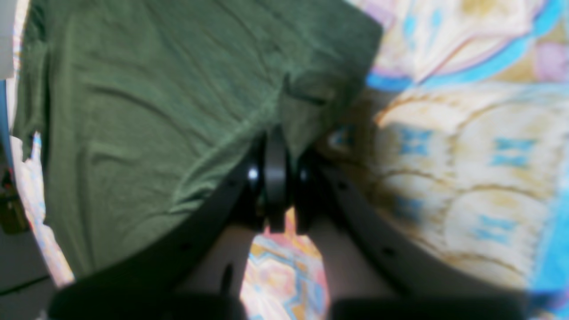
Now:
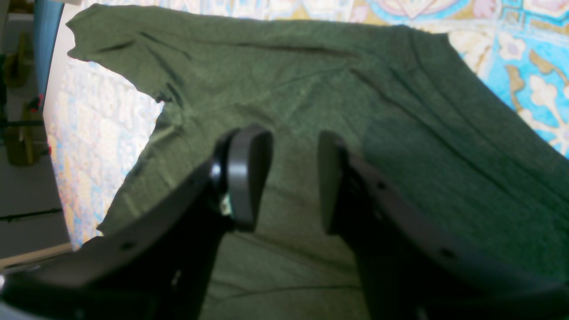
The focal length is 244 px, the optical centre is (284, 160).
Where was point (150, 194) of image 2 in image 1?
hidden
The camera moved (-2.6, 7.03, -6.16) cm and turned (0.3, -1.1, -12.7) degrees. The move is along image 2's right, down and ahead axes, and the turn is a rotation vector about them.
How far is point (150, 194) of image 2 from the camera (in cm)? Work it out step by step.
Match in image 1: hidden, so can't triangulate
Depth by eye ~ 34.8 cm
